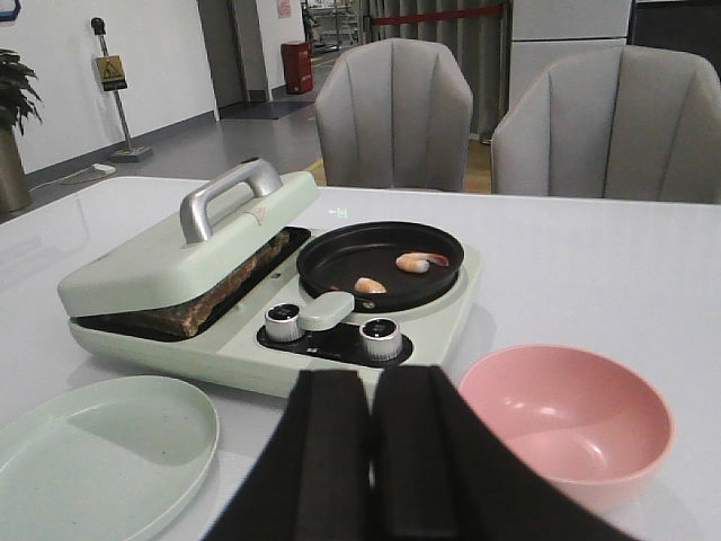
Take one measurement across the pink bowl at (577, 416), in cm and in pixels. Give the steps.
Physical size ≈ 13.2 cm
Opposite edges: (493, 354), (652, 472)
Size in pixels = √((652 - 493)² + (472 - 354)²) = 198 px
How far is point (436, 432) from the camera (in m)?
0.090
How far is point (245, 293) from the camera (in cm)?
53.2
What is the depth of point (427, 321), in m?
0.466
